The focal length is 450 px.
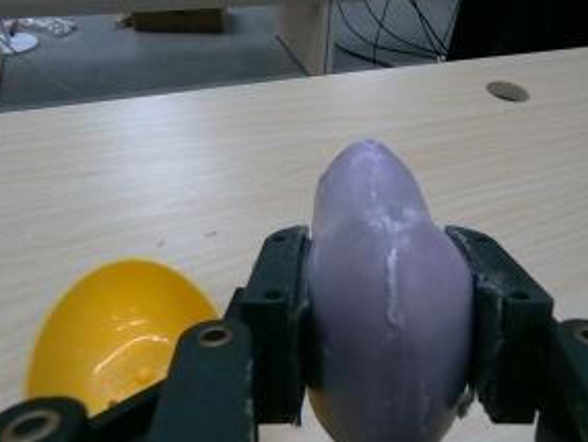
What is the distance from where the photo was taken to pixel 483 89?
0.512 m

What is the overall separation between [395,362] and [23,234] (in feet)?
1.018

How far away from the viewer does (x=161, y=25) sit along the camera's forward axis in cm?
246.1

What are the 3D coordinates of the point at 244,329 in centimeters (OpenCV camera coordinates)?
(-0.8, 1.7, 7.2)

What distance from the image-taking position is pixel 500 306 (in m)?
0.072

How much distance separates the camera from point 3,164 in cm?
36.6

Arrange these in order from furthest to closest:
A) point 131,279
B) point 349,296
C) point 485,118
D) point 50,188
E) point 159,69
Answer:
1. point 159,69
2. point 485,118
3. point 50,188
4. point 131,279
5. point 349,296

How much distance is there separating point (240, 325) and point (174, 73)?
2.205 m

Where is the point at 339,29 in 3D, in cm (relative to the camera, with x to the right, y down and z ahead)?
(23.7, -96.8, 227.9)

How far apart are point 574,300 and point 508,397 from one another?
26.2 cm

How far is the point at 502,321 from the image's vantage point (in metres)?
0.071

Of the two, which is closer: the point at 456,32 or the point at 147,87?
the point at 456,32

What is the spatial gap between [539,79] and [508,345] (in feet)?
1.928

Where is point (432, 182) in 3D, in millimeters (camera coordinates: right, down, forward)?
(119, -33, 374)

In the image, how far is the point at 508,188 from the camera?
0.372 metres

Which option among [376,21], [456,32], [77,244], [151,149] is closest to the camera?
[77,244]

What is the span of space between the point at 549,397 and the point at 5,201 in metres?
0.364

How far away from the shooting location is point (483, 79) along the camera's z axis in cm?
53.4

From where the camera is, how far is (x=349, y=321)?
0.240ft

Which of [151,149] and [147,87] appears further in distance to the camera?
[147,87]

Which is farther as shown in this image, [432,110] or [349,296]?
[432,110]

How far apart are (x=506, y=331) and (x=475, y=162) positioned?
0.362 metres

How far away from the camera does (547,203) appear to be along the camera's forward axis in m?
0.361
